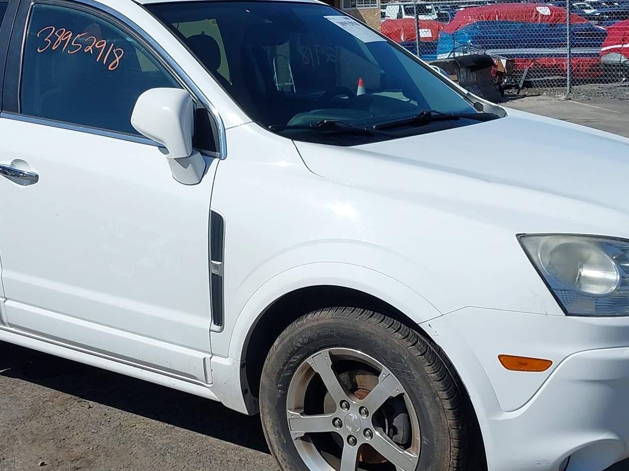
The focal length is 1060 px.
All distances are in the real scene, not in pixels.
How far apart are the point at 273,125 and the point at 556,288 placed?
1227 mm

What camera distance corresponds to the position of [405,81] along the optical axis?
15.3 feet

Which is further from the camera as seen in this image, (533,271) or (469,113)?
(469,113)

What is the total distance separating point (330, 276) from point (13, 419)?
199 cm

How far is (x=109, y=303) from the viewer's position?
4.08 metres

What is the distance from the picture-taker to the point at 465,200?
3.39 m

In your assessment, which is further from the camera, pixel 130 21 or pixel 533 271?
pixel 130 21

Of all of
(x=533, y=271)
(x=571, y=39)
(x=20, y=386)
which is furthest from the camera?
(x=571, y=39)

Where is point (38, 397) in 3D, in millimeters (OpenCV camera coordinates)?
(-1313, 769, 4966)

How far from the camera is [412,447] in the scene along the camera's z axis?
350 cm

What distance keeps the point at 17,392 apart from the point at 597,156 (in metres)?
2.89

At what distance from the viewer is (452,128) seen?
4.24m

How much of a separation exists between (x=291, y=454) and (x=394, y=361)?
60 centimetres

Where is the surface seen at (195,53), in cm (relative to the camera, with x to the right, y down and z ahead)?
(-45, -69, 405)

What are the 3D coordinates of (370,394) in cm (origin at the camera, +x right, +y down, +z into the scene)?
(19, 53, 350)

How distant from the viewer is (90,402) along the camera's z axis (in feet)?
16.1

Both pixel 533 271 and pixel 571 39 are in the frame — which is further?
pixel 571 39

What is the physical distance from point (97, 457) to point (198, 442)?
17.0 inches

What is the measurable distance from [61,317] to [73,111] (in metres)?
0.83

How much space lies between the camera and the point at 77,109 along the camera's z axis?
13.8 ft

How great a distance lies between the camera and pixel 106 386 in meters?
5.11

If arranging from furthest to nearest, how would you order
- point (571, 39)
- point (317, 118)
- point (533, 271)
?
point (571, 39)
point (317, 118)
point (533, 271)

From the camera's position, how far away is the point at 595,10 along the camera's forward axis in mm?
29254
